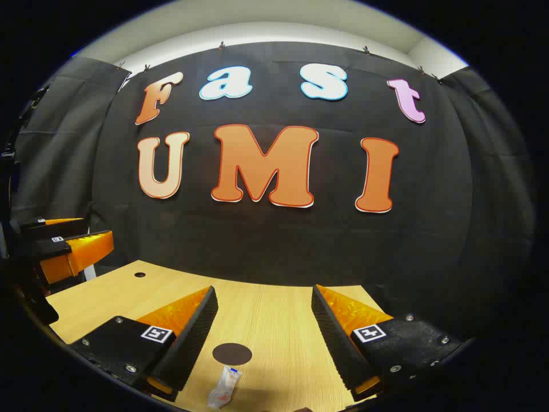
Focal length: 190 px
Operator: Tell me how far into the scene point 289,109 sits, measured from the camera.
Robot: The camera depth at point 289,109 is 57.5 centimetres.
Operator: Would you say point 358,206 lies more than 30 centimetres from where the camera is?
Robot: yes
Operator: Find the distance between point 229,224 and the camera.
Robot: In camera coordinates, point 229,224 has a depth of 65.3 centimetres.
